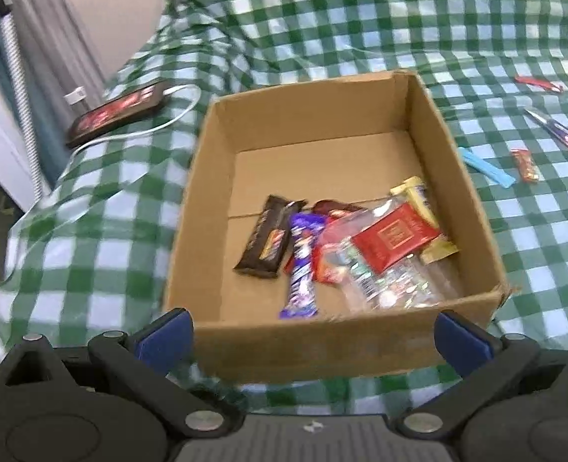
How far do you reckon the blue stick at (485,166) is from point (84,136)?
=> Roughly 56.0 cm in a straight line.
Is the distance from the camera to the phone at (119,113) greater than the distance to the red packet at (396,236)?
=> Yes.
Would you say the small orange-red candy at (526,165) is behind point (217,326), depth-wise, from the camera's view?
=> Yes.
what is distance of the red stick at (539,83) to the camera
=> Somewhere near 55.0 cm.
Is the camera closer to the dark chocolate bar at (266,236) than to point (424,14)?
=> Yes.
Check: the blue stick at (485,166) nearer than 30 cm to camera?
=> No.
